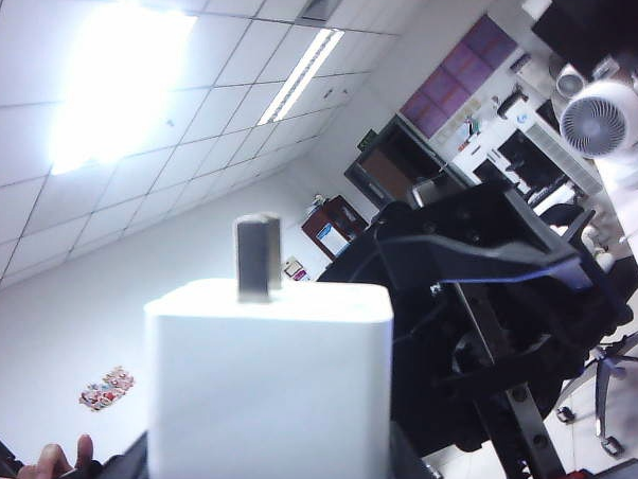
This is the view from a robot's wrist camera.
What is the distance between the camera and point <466, 103> (m)? Number only.
=> 5.97
From where this photo was taken, how far away is the white charger at <268, 389> (m)? Number only.
=> 0.08
In this image, which is closer: point <528, 475> or point <181, 59>?
=> point <528, 475>
Given point <341, 86> and point <98, 426>, return the one closer to the camera.
=> point <98, 426>
